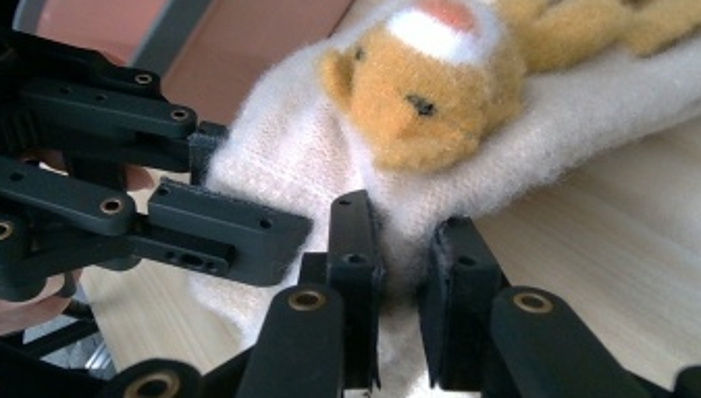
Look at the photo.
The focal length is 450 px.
Okay, the bin at (188, 30) versus the cream glove at (575, 142): which one's closer to the camera?
A. the cream glove
B. the bin
A. the cream glove

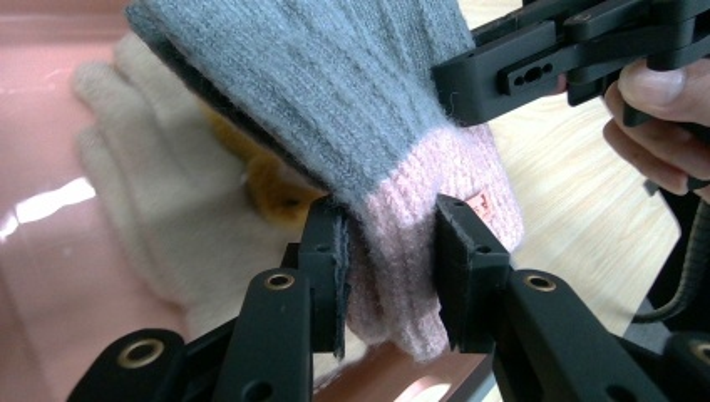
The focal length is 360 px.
Okay, point (436, 69) versus point (360, 272): which one's closer to the camera?
A. point (360, 272)
B. point (436, 69)
A. point (360, 272)

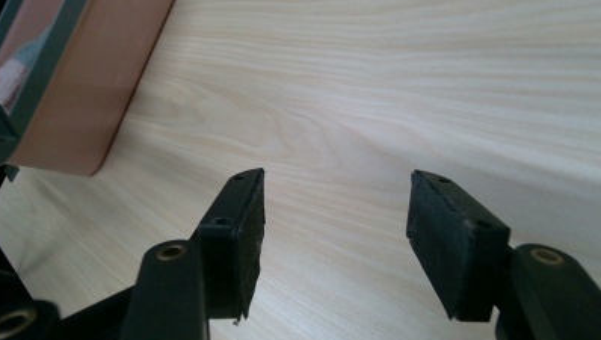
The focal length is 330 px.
Okay, point (373, 68) versus point (82, 281): which one's closer to the camera?
A. point (373, 68)
B. point (82, 281)
A. point (373, 68)

